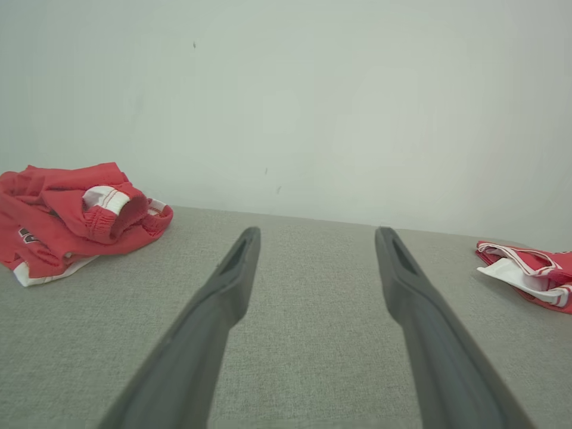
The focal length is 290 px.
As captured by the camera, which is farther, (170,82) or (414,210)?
(414,210)

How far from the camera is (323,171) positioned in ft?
2.040

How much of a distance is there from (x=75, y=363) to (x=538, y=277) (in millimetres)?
528

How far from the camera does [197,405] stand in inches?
2.36

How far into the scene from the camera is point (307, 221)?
49.4cm

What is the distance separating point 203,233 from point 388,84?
463 millimetres

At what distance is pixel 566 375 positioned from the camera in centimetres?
26.3

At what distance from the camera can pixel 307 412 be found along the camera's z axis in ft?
0.671

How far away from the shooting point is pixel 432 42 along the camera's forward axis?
1.820 feet

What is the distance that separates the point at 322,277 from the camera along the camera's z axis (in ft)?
1.123

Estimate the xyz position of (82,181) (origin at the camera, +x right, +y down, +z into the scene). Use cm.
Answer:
(-20.7, -3.3, 31.1)

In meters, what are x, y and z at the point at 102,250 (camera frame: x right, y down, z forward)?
(-0.181, 0.036, 0.299)

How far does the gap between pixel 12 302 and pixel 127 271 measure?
9.0 cm

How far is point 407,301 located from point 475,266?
1.535 ft

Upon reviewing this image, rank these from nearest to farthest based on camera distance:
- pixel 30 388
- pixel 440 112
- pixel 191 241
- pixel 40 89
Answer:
pixel 30 388
pixel 191 241
pixel 40 89
pixel 440 112

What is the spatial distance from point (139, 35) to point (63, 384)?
1.650ft

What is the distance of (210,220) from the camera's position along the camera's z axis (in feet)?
1.428

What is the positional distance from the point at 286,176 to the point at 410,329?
1.819 ft

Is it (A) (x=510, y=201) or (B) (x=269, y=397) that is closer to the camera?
(B) (x=269, y=397)

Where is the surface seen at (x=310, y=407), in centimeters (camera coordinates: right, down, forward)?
(1.8, 14.6, 20.8)

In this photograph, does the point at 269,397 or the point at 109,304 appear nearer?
the point at 269,397

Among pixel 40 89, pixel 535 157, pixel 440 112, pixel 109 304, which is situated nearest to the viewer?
pixel 109 304

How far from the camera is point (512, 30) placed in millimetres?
566
